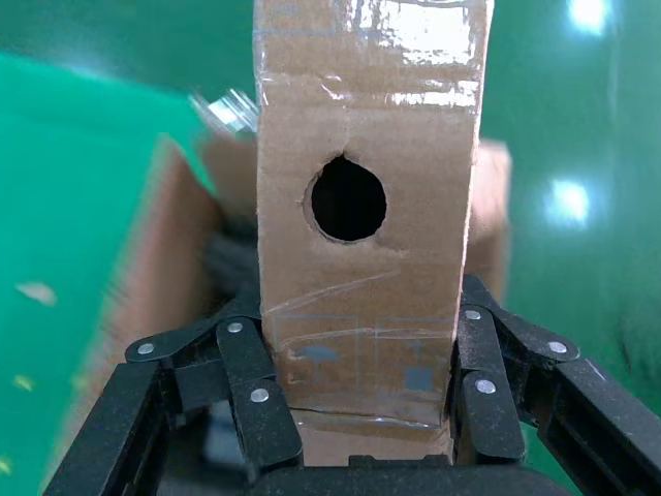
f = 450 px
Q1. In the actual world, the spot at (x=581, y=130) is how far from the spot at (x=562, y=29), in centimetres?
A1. 14.4 cm

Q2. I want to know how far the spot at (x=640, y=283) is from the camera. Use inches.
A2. 22.2 in

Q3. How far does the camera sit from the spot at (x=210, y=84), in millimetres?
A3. 551 mm

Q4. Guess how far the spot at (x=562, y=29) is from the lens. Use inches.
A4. 23.6 in

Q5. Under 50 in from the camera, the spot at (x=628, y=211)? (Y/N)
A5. Y

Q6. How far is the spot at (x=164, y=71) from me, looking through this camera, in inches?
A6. 21.7 in

